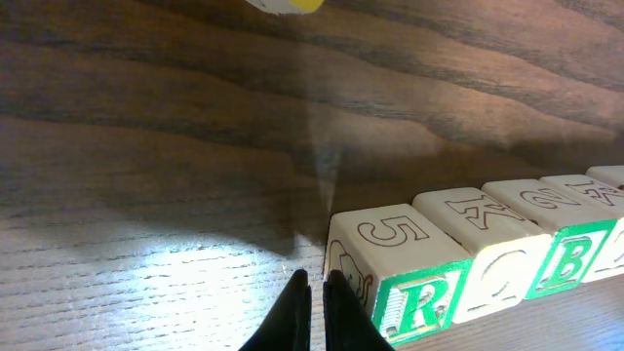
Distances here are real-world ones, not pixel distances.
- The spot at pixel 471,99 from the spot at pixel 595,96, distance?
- About 6.1 centimeters
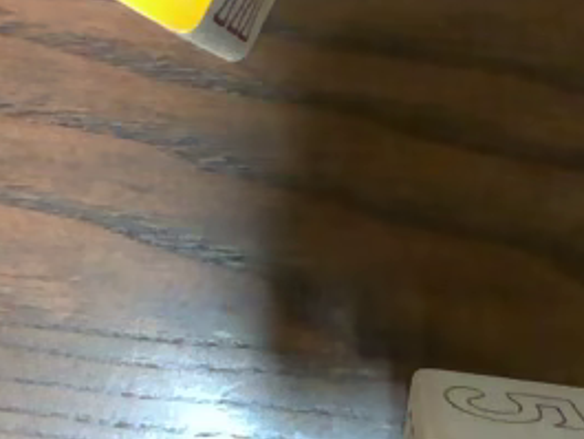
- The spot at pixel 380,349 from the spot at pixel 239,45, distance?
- About 5.2 centimeters
